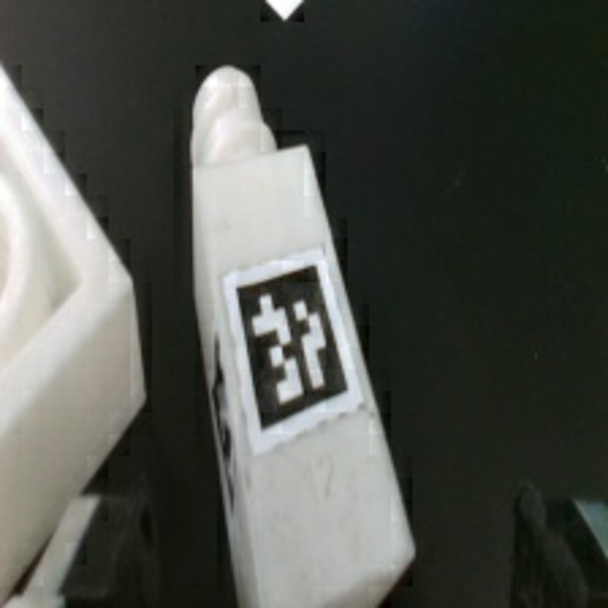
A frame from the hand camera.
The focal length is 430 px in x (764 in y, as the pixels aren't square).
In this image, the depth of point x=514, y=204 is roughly 16.9 cm.
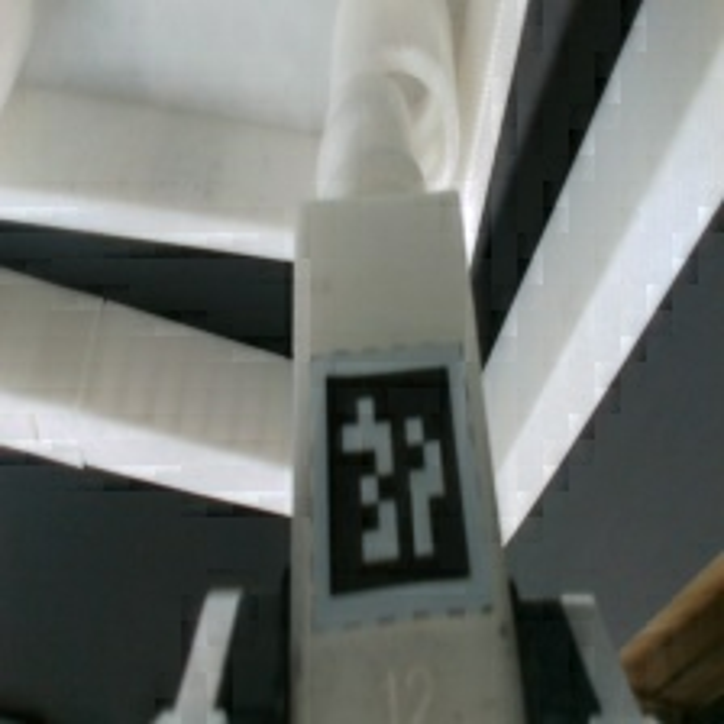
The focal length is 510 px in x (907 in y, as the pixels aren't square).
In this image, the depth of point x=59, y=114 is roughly 15.3 cm.
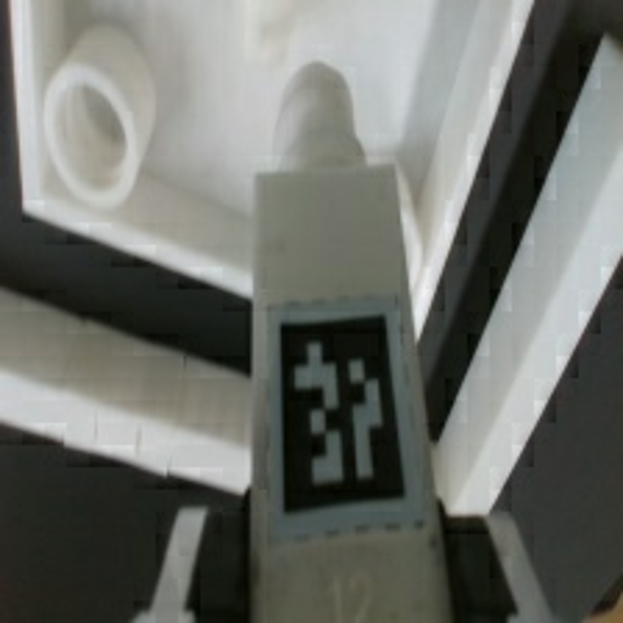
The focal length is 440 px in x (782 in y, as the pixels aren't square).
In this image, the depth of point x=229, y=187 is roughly 19.8 cm.
